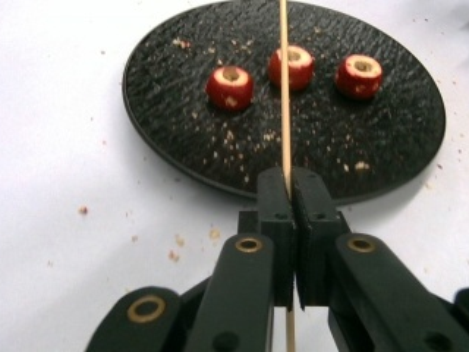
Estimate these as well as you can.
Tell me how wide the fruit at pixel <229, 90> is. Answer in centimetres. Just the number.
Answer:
2.9
